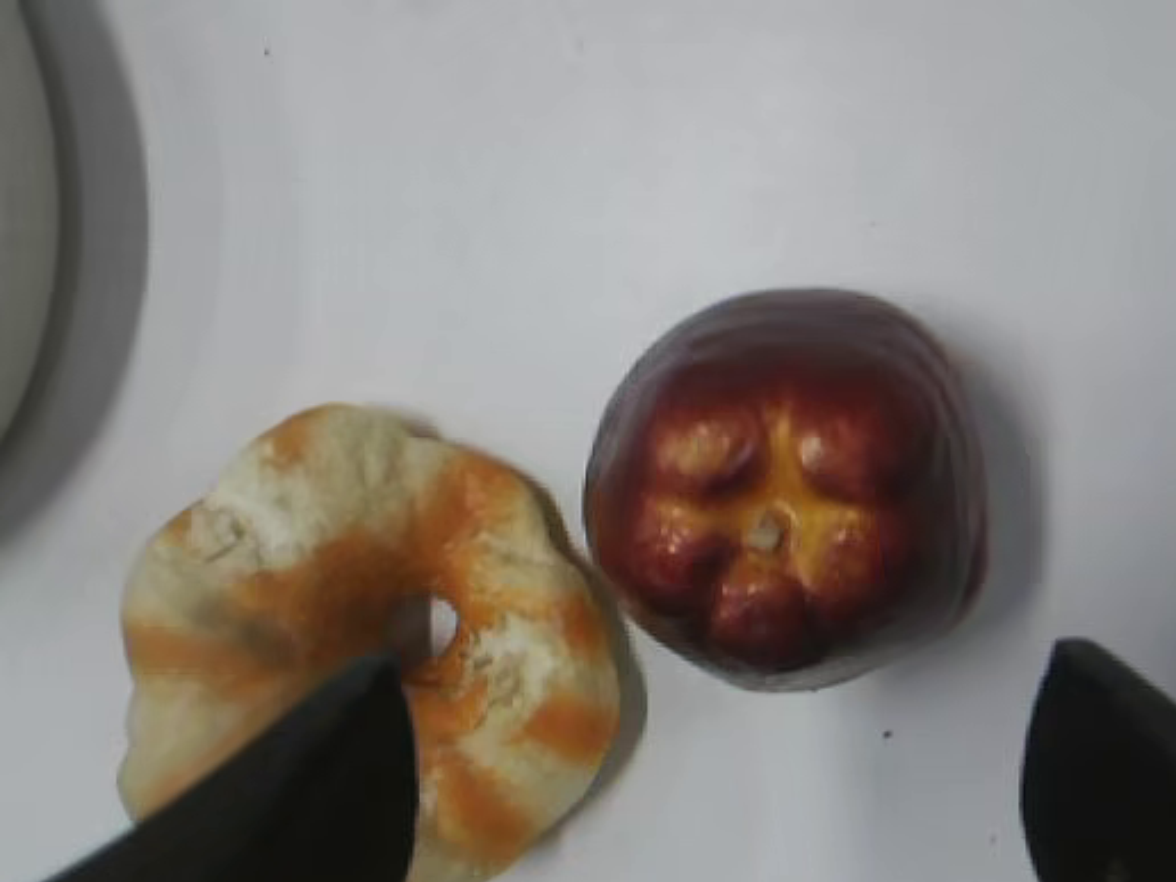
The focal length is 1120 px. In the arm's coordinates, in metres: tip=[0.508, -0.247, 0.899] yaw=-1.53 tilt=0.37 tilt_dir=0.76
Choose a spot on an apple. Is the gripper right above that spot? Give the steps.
Apple: at (787, 491)
Where the gripper would land: (786, 642)
Offset right in the picture ≈ 0.000 m
Offset up in the picture ≈ 0.022 m
Picture right, in the arm's axes = (cos(yaw), sin(yaw)) = (cos(-1.53), sin(-1.53)) = (0.041, -0.999)
Picture up, in the arm's axes = (-sin(yaw), cos(yaw)) = (0.999, 0.041)
Move = offset right * picture right + offset up * picture up = 0.000 * (0.041, -0.999) + 0.022 * (0.999, 0.041) = (0.022, 0.001) m
Target = tip + move = (0.508, -0.247) + (0.022, 0.001) = (0.530, -0.246) m
Length of the move = sqrt(0.022^2 + 0.001^2) = 0.022 m
Lined up (within 0.02 m)? 0.022 >= 0.02, so no
